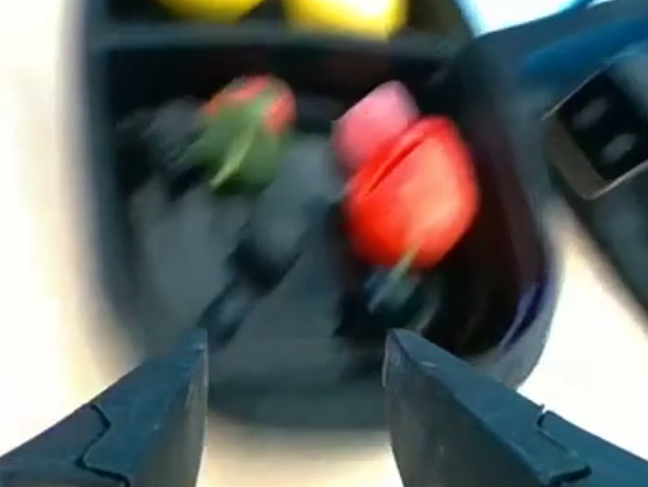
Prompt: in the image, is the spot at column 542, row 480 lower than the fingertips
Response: yes

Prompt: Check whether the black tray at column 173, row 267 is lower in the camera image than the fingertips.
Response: no

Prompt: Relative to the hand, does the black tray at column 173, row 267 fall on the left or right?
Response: left

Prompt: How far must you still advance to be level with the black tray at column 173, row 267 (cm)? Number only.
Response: 11.3

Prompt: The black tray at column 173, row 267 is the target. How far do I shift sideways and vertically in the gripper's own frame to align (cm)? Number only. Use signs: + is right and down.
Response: -3.6, 2.7

